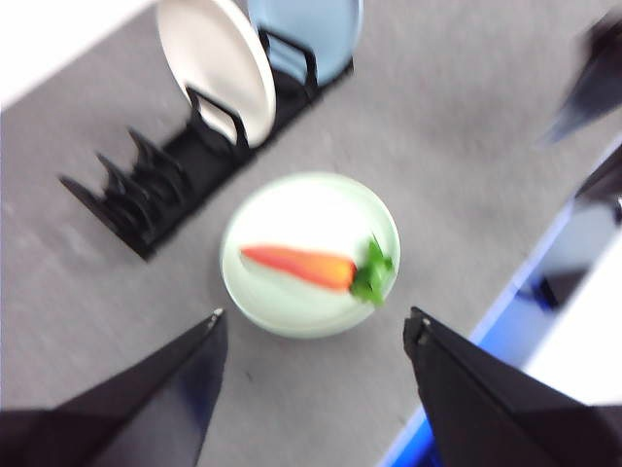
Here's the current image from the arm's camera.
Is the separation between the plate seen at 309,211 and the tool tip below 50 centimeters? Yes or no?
yes

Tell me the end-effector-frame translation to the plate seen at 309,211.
1.1 centimeters left / 9.2 centimeters down / 40.4 centimeters forward

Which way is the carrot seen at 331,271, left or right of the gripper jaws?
right

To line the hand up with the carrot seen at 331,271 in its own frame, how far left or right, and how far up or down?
1.5 centimeters right / 13.4 centimeters down

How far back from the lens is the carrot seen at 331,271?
47.9 centimeters

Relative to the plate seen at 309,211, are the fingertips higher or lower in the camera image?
lower

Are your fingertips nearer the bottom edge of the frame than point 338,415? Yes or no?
no

